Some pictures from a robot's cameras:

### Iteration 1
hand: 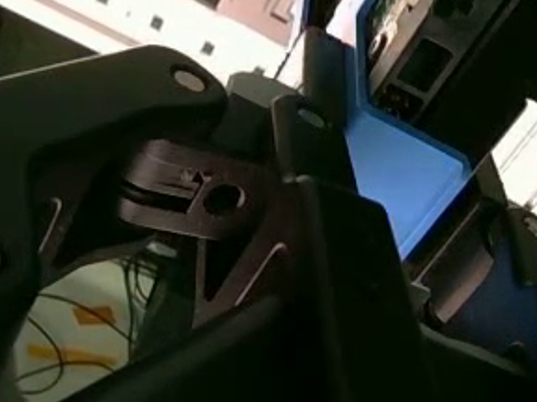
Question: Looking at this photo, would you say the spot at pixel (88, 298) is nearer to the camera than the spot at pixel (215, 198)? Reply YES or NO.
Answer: NO.


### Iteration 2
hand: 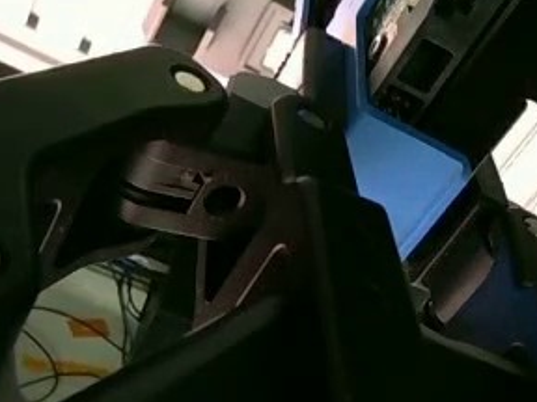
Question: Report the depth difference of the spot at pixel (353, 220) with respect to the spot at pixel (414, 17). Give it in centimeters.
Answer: -3.2 cm.

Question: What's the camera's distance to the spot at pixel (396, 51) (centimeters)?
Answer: 12.8 cm.

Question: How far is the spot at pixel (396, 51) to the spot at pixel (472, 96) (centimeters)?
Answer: 1.6 cm.

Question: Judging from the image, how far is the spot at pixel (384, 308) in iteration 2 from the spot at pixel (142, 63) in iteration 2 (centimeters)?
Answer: 5.2 cm.

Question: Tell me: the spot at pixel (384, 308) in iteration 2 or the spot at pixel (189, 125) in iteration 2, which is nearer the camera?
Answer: The spot at pixel (384, 308) in iteration 2.

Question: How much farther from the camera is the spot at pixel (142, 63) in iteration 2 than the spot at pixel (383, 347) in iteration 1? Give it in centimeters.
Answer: 3.2 cm.

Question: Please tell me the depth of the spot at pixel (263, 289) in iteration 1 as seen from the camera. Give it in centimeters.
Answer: 9.7 cm.

